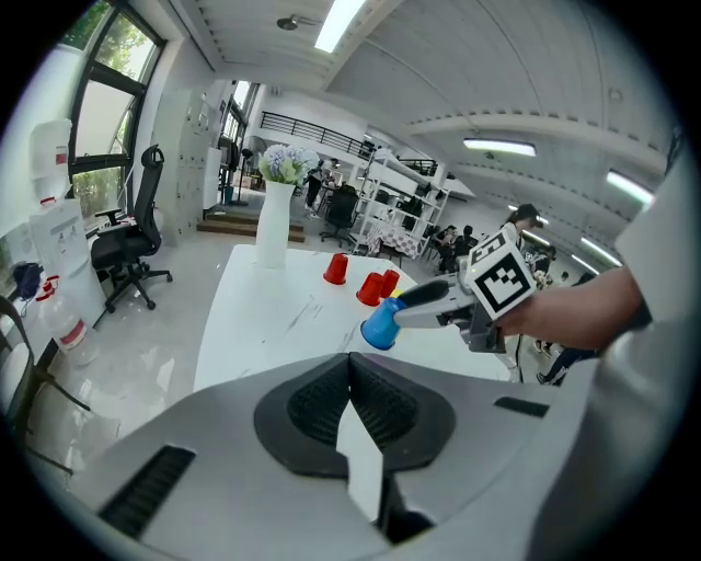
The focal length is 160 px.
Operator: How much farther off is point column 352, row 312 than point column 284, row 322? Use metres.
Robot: The extra depth of point column 352, row 312 over point column 284, row 322 is 0.09 meters.
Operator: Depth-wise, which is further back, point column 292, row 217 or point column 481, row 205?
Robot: Between point column 481, row 205 and point column 292, row 217, the one that lies farther from the camera is point column 481, row 205.
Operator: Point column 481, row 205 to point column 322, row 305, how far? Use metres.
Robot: The estimated distance from point column 322, row 305 to point column 481, row 205 is 6.52 meters.
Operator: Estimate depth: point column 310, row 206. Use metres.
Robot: From where the picture was taken, point column 310, row 206 is about 4.21 meters away.
